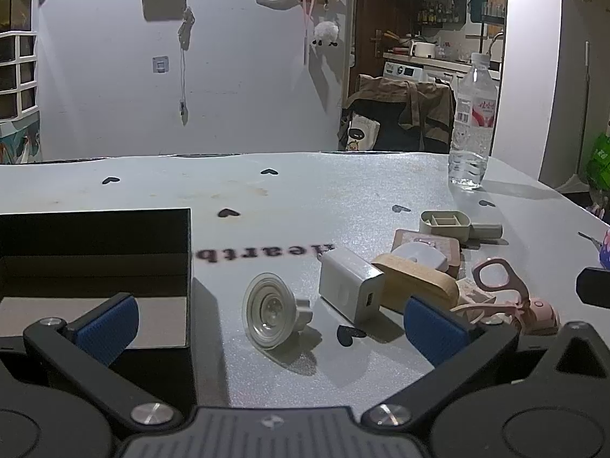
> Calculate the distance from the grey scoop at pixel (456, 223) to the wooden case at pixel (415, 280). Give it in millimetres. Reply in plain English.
The distance separating the grey scoop at pixel (456, 223) and the wooden case at pixel (415, 280) is roughly 181 millimetres.
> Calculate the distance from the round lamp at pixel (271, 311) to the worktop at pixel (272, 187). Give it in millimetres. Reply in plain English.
The distance separating the round lamp at pixel (271, 311) and the worktop at pixel (272, 187) is roughly 324 millimetres.
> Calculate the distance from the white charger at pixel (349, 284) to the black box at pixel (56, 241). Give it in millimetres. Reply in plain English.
The distance separating the white charger at pixel (349, 284) and the black box at pixel (56, 241) is roughly 259 millimetres.
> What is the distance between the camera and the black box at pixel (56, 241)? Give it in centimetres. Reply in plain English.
In this image, the depth of the black box at pixel (56, 241) is roughly 32.9 centimetres.
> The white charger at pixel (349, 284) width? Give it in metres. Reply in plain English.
Measured across, the white charger at pixel (349, 284) comes to 0.068 metres.
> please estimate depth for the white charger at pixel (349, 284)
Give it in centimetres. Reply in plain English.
In this image, the depth of the white charger at pixel (349, 284) is roughly 31.3 centimetres.
